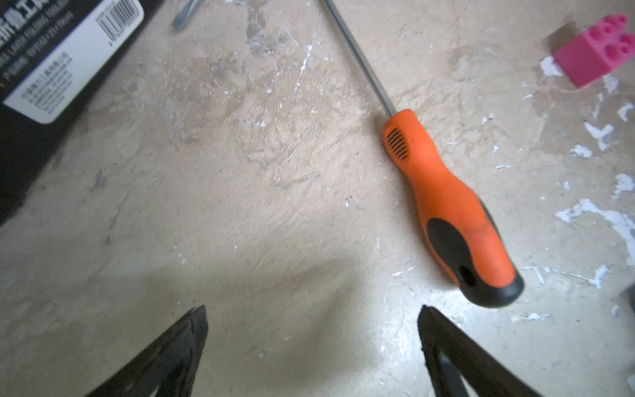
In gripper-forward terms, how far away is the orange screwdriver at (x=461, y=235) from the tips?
0.027m.
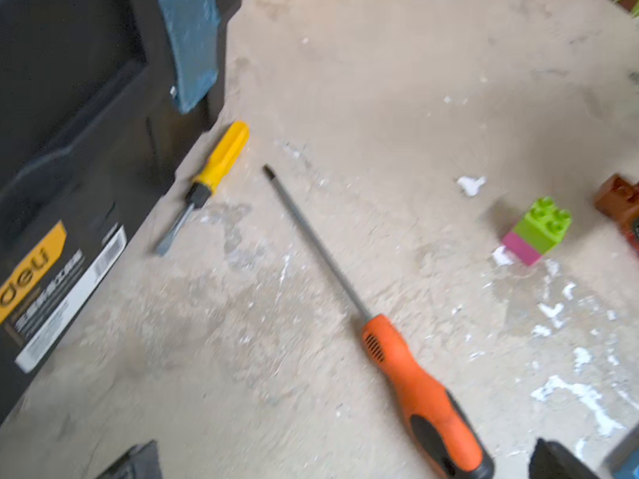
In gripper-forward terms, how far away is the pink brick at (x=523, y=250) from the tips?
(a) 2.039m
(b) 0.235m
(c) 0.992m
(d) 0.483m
b
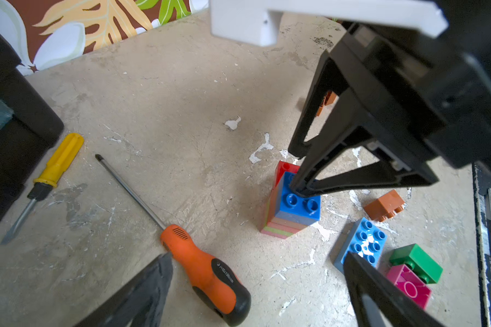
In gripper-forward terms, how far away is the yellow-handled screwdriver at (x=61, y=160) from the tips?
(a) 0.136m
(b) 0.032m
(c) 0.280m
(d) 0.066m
a
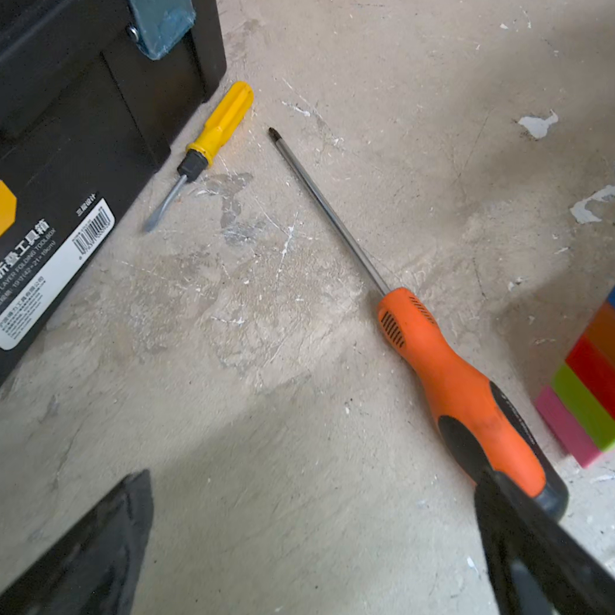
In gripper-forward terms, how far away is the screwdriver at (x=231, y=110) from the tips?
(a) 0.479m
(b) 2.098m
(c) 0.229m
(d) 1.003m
c
